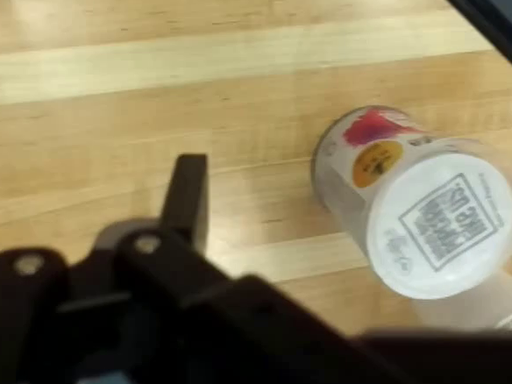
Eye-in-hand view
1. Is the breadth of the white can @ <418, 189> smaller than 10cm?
Yes
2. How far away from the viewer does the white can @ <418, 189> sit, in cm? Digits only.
29.6
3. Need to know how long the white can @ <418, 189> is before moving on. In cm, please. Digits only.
11.2
